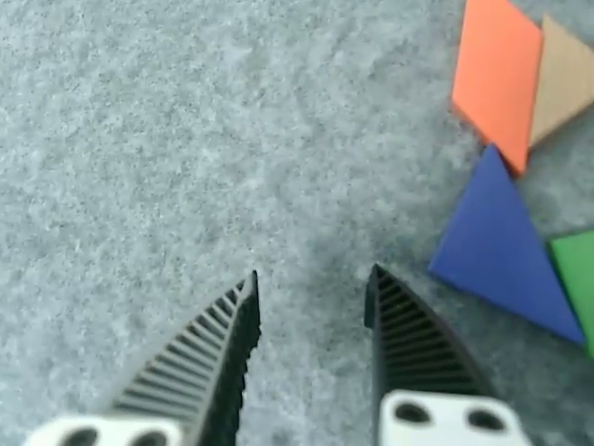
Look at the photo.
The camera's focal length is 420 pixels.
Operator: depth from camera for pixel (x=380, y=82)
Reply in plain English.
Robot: From where the picture was taken, pixel (x=380, y=82) is about 6.2 inches away.
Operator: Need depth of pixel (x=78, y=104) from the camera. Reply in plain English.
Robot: The distance from the camera to pixel (x=78, y=104) is 7.9 inches.
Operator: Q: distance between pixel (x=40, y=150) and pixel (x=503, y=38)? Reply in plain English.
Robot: The Euclidean distance from pixel (x=40, y=150) to pixel (x=503, y=38) measures 8.0 inches.
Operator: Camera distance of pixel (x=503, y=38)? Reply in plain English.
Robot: The z-distance from the camera to pixel (x=503, y=38) is 5.7 inches.
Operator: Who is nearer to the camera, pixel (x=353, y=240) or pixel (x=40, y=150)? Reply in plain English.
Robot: Comparing pixel (x=353, y=240) and pixel (x=40, y=150), the smaller distance from the camera belongs to pixel (x=353, y=240).
